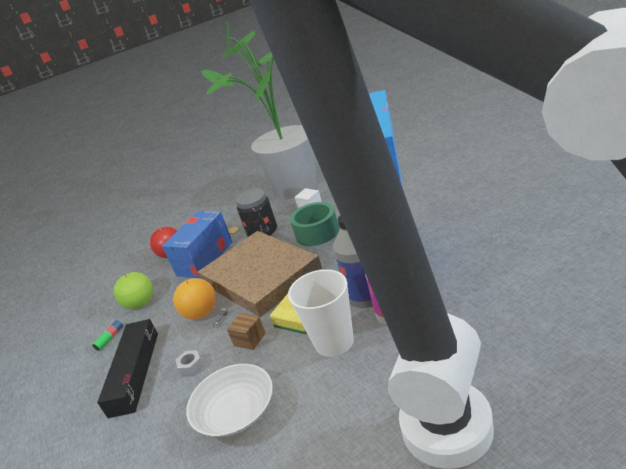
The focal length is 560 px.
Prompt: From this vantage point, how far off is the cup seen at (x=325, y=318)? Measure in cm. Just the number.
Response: 81.4

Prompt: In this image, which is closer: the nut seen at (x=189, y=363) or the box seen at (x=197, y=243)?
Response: nut

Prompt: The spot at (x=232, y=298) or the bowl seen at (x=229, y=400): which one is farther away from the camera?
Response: spot at (x=232, y=298)

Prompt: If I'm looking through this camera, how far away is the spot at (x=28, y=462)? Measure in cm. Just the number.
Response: 84.3

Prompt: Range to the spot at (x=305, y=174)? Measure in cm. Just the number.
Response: 131.6

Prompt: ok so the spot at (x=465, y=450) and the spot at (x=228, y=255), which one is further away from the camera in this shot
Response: spot at (x=228, y=255)

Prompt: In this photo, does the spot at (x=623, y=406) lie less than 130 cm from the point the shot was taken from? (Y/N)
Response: Y

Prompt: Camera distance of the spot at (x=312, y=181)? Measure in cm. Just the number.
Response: 134.6

